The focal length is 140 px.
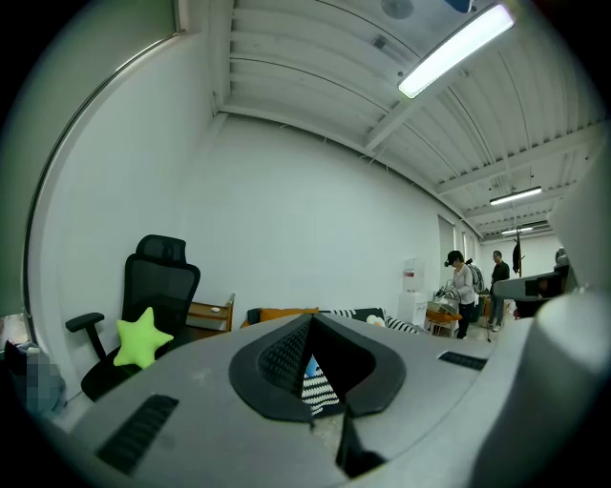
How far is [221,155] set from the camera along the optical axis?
4.068ft

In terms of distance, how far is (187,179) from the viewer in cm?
108.7

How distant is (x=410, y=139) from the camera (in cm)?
152.8

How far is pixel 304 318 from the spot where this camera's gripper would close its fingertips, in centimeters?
1.7

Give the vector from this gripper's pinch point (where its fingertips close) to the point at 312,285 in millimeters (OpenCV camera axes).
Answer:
(15, 349, 1288)

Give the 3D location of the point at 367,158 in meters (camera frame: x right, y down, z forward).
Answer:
(0.854, -1.306, 1.905)

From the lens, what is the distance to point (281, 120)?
138.5cm

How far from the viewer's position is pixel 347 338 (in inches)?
2.76

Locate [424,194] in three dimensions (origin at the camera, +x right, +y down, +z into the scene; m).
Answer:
(2.309, -1.021, 2.396)

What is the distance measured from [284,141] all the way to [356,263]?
1699 millimetres

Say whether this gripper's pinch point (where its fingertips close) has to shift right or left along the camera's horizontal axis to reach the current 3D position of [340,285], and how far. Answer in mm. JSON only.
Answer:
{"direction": "right", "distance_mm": 313}

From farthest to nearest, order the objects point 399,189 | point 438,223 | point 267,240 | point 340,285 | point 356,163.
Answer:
1. point 438,223
2. point 399,189
3. point 356,163
4. point 340,285
5. point 267,240

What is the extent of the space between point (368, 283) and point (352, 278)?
250 millimetres

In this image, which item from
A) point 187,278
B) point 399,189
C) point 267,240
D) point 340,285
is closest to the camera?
point 187,278

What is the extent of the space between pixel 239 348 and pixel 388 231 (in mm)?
2121

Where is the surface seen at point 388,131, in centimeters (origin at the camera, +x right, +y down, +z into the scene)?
(92.1, -135.8, 132.5)

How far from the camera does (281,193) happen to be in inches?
55.80

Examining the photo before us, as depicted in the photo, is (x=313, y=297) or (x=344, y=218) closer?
(x=313, y=297)

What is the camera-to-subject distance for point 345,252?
1.572m

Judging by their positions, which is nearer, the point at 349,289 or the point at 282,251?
the point at 282,251

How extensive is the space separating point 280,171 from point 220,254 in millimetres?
1049

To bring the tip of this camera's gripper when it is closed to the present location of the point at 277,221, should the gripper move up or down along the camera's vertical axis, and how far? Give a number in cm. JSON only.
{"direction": "up", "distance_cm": 28.2}

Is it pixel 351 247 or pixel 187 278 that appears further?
pixel 351 247

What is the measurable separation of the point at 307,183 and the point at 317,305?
1.310m

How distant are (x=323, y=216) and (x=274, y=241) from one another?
587 millimetres

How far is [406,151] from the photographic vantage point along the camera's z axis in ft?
5.720

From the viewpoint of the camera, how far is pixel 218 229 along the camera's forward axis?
117.3 centimetres
